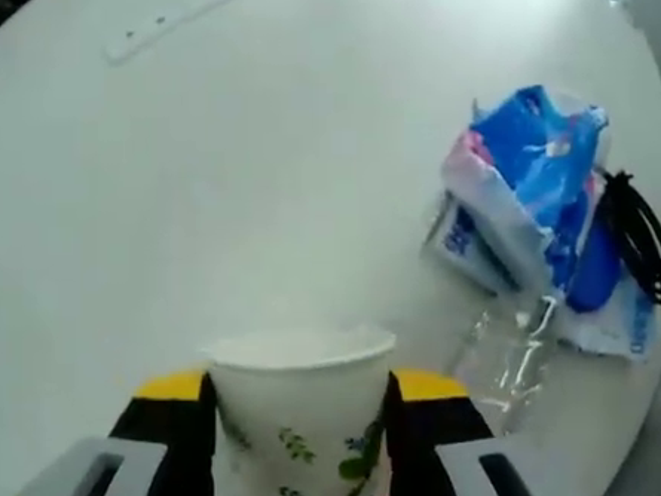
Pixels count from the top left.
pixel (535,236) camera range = 11.4 cm
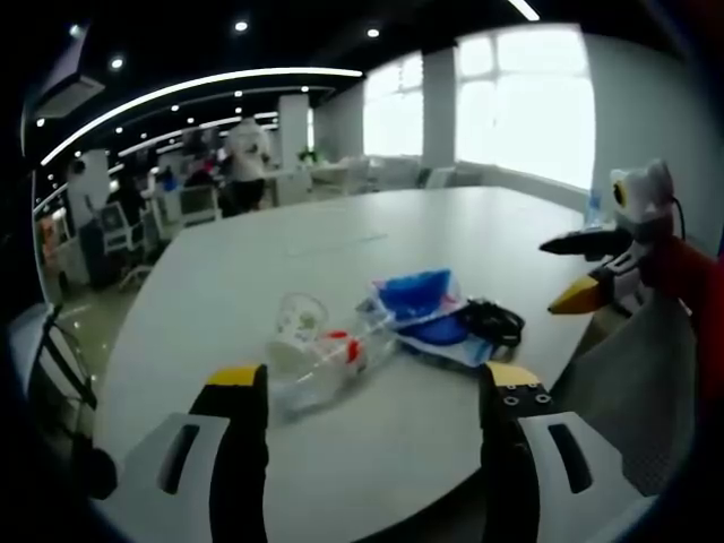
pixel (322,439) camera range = 19.5 cm
